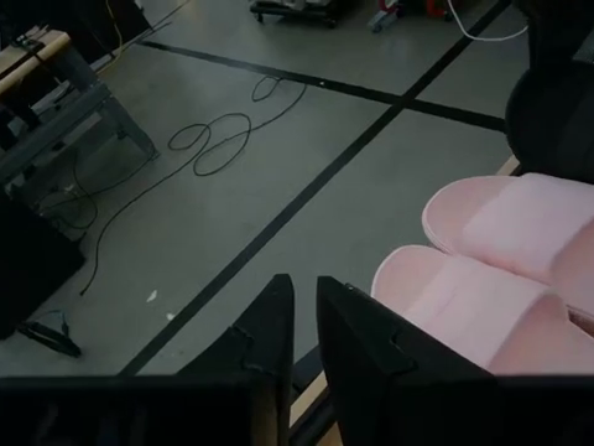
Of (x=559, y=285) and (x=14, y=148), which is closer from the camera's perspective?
(x=559, y=285)

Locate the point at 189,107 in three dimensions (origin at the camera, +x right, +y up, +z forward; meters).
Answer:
(-0.738, 0.794, 2.711)

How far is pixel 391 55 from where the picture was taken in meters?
2.250

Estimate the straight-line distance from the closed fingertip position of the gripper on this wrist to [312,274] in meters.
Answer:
1.420

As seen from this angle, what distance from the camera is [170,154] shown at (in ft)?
7.941

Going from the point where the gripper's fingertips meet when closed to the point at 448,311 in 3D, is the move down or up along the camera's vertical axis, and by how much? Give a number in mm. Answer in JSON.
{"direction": "down", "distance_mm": 41}

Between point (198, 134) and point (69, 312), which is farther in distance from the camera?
point (198, 134)

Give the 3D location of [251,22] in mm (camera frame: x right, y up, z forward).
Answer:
(-370, 1617, 3225)

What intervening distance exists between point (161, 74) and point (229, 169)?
5.357 ft

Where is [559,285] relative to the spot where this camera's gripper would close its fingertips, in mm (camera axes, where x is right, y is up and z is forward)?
(171, -21, 166)

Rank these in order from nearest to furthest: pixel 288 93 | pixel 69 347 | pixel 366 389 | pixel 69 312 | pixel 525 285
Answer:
pixel 366 389 → pixel 525 285 → pixel 69 347 → pixel 69 312 → pixel 288 93

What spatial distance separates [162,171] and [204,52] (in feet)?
4.532

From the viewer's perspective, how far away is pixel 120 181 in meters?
2.429

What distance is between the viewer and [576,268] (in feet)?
0.913

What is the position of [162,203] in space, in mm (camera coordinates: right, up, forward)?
(-729, 104, 2125)

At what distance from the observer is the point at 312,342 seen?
134.6cm

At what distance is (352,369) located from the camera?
0.247 ft

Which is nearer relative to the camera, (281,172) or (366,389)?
(366,389)

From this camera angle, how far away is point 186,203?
205.5cm

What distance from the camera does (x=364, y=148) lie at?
186.0cm

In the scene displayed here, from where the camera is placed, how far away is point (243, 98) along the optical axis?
2527 millimetres

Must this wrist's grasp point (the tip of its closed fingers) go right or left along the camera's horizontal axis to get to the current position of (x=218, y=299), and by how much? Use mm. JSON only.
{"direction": "left", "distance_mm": 320}

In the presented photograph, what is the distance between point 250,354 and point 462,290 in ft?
0.828

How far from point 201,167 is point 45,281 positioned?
997 millimetres

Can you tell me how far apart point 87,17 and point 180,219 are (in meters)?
2.707

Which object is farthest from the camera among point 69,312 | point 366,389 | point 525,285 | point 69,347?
point 69,312

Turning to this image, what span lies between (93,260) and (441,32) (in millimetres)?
2226
